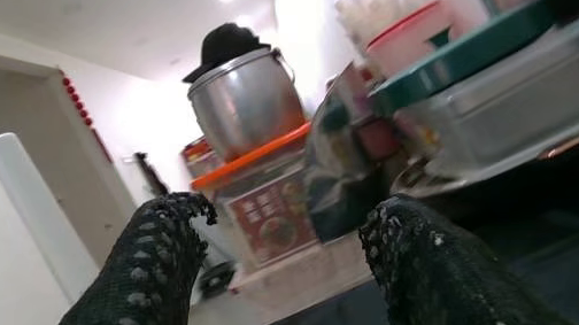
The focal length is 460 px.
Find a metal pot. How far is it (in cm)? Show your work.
Pixel: (246, 105)
Edges: (200, 126), (293, 79)
Size in pixels = √((293 − 200)² + (126 − 79)²) = 104 px
Actual size ≈ 27.3 cm
Distance = focal length × actual size / size in pixels = 460 × 27.3 / 104 = 120.8 cm
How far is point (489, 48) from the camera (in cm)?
66.9
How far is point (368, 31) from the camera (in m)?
1.265
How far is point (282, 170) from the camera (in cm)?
111.0
